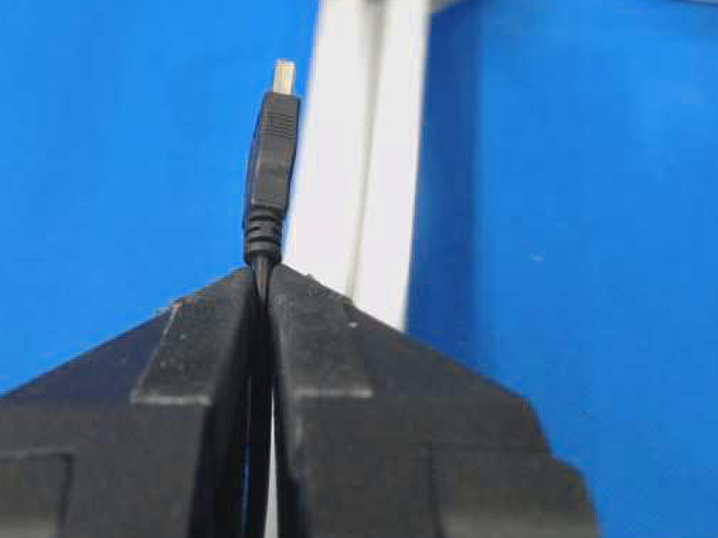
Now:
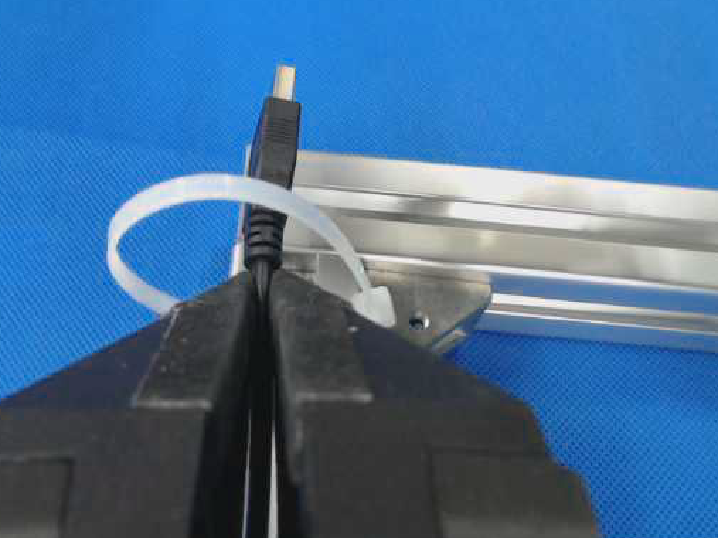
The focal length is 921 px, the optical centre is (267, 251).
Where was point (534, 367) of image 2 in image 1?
[547, 2]
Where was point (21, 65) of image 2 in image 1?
out of view
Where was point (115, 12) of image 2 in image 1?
out of view
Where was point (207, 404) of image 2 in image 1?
on the gripper
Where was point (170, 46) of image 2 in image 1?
out of view
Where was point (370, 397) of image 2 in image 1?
on the gripper
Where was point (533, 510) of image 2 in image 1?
on the gripper
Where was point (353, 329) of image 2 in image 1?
on the gripper
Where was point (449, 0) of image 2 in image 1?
out of view
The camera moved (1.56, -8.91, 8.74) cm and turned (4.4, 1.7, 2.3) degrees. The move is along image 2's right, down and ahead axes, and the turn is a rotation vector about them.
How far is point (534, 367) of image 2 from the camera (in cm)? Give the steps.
Same point in image 1: (547, 2)
Lens distortion: small
Corrected for the turn = (547, 2) rotated by (-4.4, -1.7, -2.3) degrees = (504, 68)
Disparity in y = 68 − 367 = -299 px
Pixels from centre = 68 − 251 = -183 px
Depth = (focal length × move down − pixels from centre × move ahead) ÷ disparity = (921 × (-8.91) − (-183) × 8.74) ÷ (-299) = (-8206.11 − (-1599.42)) ÷ (-299) = -6606.69 ÷ (-299) = 22.1 cm
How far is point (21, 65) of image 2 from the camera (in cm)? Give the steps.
Same point in image 1: out of view, so can't triangulate
Depth by eye ≈ 26.7 cm
